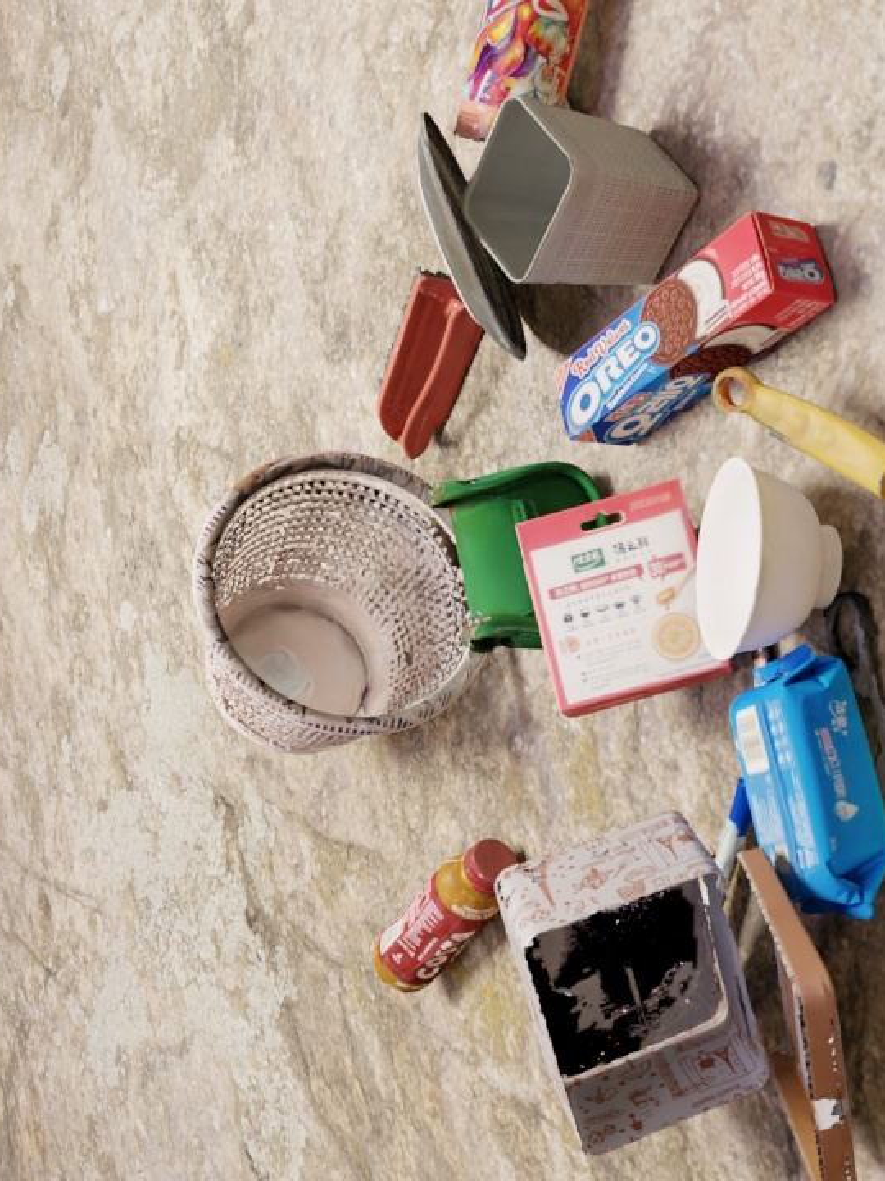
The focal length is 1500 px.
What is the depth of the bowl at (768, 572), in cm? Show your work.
Edges: (729, 459), (729, 659)
Real size ≈ 11.7 cm
Apparent size = 659 - 459 = 200 px
Distance from the camera = focal length * real size / apparent size = 1500 * 11.7 / 200 = 87.8 cm
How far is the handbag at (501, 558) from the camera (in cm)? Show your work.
Edges: (523, 465), (523, 648)
Real size ≈ 12.6 cm
Apparent size = 648 - 465 = 183 px
Distance from the camera = focal length * real size / apparent size = 1500 * 12.6 / 183 = 103.3 cm
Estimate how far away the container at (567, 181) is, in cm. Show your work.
Edges: (464, 195), (697, 194)
Real size ≈ 15.0 cm
Apparent size = sqrt((697 - 464)^2 + (195 - 194)^2) = 233 px
Distance from the camera = focal length * real size / apparent size = 1500 * 15.0 / 233 = 96.6 cm
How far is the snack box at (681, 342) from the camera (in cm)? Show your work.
Edges: (564, 431), (819, 239)
Real size ≈ 20.1 cm
Apparent size = sqrt((819 - 564)^2 + (431 - 239)^2) = 319 px
Distance from the camera = focal length * real size / apparent size = 1500 * 20.1 / 319 = 94.5 cm
